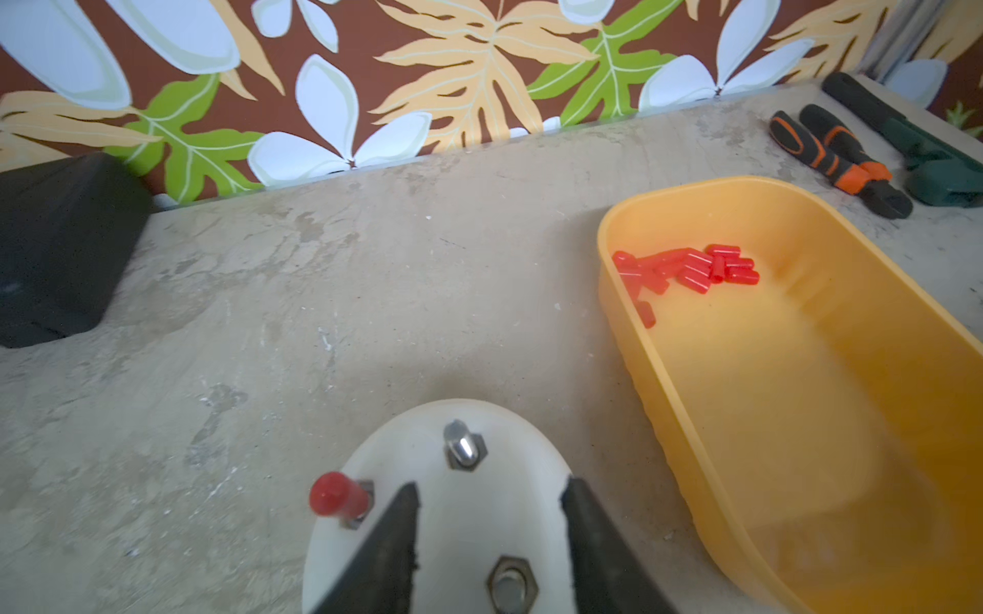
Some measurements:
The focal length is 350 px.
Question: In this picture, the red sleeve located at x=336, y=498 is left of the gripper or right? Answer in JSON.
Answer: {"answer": "left"}

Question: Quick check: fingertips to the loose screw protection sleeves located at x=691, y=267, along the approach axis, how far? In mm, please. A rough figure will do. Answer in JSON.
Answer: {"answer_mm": 205}

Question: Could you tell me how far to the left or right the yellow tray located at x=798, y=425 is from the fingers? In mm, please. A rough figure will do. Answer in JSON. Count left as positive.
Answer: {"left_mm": -197}

